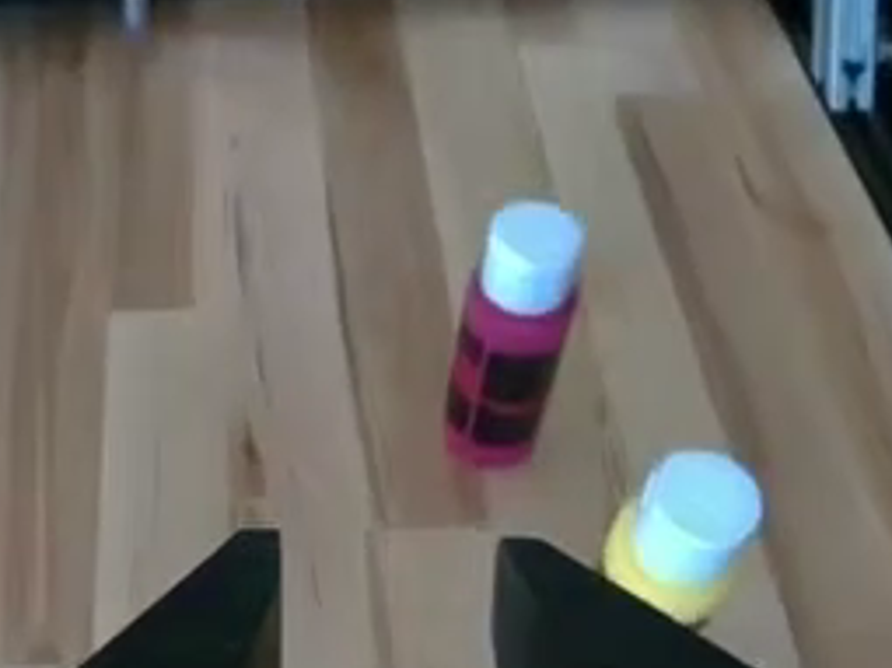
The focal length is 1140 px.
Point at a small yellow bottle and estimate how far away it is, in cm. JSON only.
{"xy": [680, 536], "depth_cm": 27.0}
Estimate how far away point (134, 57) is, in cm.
53.0
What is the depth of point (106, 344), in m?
0.428
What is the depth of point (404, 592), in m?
0.366
